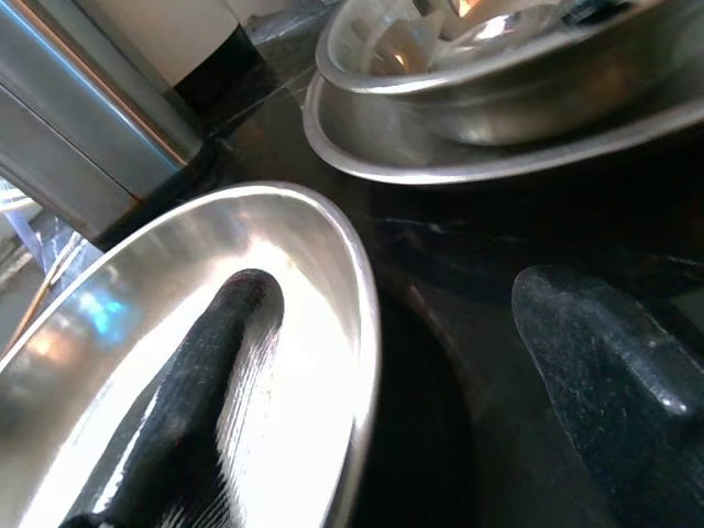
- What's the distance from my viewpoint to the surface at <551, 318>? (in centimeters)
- 8.3 cm
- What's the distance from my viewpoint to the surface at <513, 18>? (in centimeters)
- 17.3 cm
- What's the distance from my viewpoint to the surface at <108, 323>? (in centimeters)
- 20.2 cm
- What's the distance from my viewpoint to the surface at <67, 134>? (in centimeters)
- 26.1 cm
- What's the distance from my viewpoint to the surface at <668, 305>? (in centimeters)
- 10.2 cm
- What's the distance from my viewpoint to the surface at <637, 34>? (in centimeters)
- 9.8 cm
